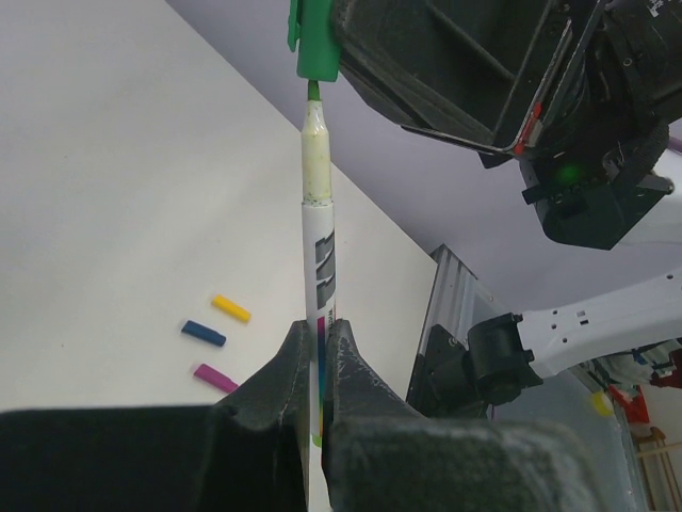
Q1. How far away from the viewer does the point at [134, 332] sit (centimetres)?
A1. 35.4 centimetres

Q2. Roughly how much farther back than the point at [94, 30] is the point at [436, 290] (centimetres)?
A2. 19.4 centimetres

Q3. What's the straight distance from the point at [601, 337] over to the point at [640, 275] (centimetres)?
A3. 38.1 centimetres

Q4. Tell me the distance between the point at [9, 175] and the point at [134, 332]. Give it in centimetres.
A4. 17.3 centimetres

